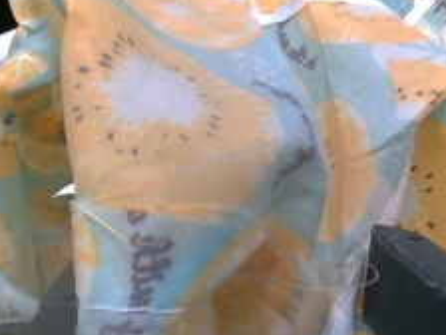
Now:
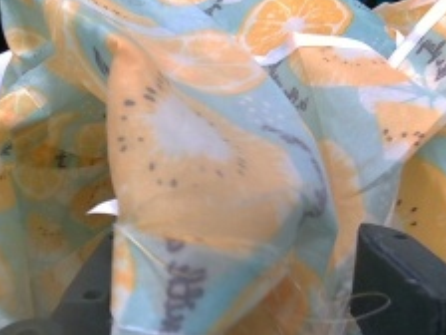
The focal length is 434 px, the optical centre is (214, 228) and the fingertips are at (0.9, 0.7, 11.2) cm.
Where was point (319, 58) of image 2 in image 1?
[330, 14]
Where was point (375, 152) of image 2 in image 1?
[388, 111]
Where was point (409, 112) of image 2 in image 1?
[425, 70]
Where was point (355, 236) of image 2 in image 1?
[365, 200]
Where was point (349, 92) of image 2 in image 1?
[362, 49]
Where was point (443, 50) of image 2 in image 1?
out of view
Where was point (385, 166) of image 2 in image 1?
[398, 126]
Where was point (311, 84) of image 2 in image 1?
[321, 41]
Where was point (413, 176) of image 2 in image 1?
[429, 140]
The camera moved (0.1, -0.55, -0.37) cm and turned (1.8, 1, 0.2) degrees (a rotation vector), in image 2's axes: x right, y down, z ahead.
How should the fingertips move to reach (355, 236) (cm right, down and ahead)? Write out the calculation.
Same point in image 1: (365, 200)
Lens distortion: small
Without the rotation = (365, 200) rotated by (-1.8, -1, -0.2) degrees = (356, 213)
Parallax in y = 213 − 236 = -23 px
Pixels from centre = 213 − 228 = -15 px
Depth = (focal length × move down − pixels from centre × move ahead) / parallax = (434 × (-0.55) − (-15) × (-0.37)) / (-23) = (-238.7 − 5.55) / (-23) = -244.25 / (-23) = 10.6 cm
Right of the camera = (x − centre x) × depth / focal length = (355 − 214) × 10.6 / 434 = 3.4 cm
Down from the camera = (y − centre y) × depth / focal length = (236 − 228) × 10.6 / 434 = 0.2 cm
From the fingertips = (right, down, depth) − fingertips = (3.4, 0.2, 10.6) − (0.9, 0.7, 11.2) = (2.5, -0.5, -0.6) cm
If I closed now, would that point be between the fingertips? maybe
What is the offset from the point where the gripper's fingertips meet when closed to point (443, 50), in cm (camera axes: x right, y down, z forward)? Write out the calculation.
Same point in image 1: out of view, so can't triangulate
Estimated depth ≈ 13.2 cm
Right of the camera = (x − centre x) × depth / focal length = (443 − 214) × 13.2 / 434 = 7.0 cm
Down from the camera = (y − centre y) × depth / focal length = (50 − 228) × 13.2 / 434 = -5.4 cm
From the fingertips = (right, down, depth) − fingertips = (7.0, -5.4, 13.2) − (0.9, 0.7, 11.2) = (6.1, -6.1, 2.0) cm
If I closed now, would that point be between the fingertips? no
